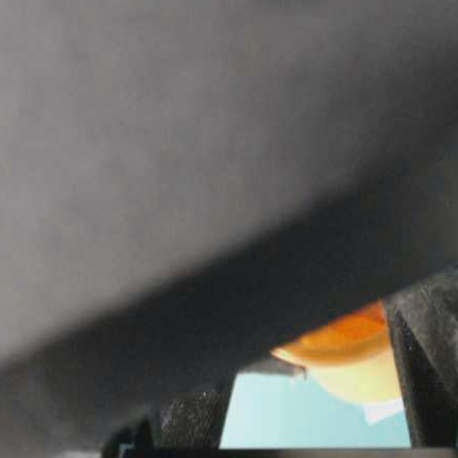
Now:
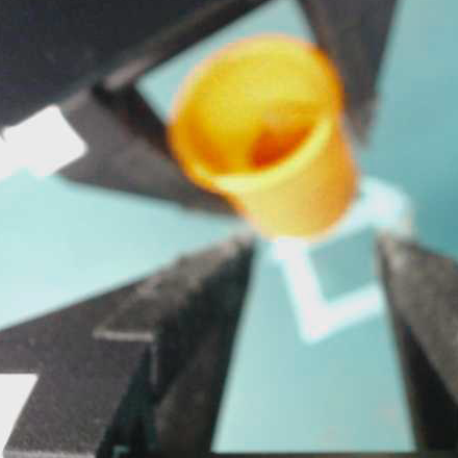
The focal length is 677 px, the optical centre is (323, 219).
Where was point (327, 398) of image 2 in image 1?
out of view
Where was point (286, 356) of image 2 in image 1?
[349, 444]
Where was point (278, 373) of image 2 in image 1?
out of view
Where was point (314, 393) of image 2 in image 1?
out of view
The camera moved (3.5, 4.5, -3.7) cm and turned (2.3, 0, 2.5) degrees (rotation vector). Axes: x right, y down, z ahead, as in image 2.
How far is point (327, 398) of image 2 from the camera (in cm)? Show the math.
Same point in image 1: out of view, so can't triangulate
Estimated depth ≈ 32.7 cm
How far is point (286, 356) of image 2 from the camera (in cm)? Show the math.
Same point in image 1: (349, 444)
Lens distortion: small
Corrected for the turn = (349, 444) rotated by (-2.3, 0, -2.5) degrees = (360, 473)
Shift in y = 473 - 356 = 117 px
Pixels from centre = 473 - 219 = 254 px
Depth = (focal length × move down - pixels from centre × move ahead) / shift = (677 × 4.5 - 254 × (-3.7)) / 117 = (3046.5 - (-939.8)) / 117 = 3986.3 / 117 = 34.1 cm
